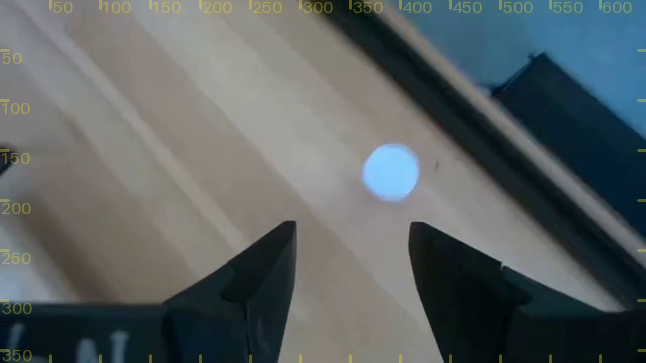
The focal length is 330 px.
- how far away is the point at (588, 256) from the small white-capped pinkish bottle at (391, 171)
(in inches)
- Estimated: 5.5in.
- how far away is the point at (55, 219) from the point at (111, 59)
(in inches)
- Around 5.1in.
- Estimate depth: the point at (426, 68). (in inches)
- Roughly 8.1in from the viewpoint.
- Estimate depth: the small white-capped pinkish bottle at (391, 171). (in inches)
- 6.4in.
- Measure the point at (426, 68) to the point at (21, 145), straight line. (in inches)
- 12.2in or so.
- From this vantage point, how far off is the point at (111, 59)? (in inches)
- Around 9.8in.
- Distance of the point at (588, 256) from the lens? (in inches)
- 7.7in, roughly.
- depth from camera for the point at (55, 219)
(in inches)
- 9.7in from the camera.
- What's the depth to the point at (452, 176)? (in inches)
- It's roughly 8.5in from the lens.
